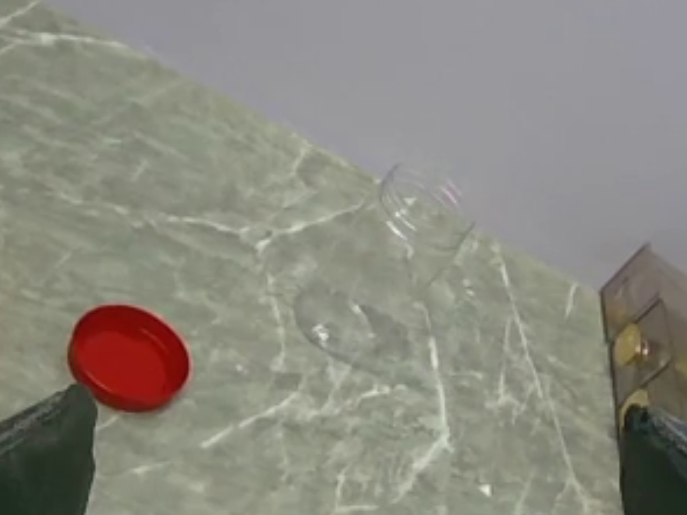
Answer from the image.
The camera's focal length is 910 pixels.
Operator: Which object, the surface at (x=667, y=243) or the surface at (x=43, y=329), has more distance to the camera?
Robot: the surface at (x=667, y=243)
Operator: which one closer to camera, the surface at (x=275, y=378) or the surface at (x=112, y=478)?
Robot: the surface at (x=112, y=478)
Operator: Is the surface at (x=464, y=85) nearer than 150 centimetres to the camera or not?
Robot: yes
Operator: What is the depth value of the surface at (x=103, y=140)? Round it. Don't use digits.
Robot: sixty-two centimetres
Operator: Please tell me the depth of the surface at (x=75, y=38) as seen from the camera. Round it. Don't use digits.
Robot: sixty-nine centimetres
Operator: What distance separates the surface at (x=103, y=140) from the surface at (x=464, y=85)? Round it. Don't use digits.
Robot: twenty-eight centimetres
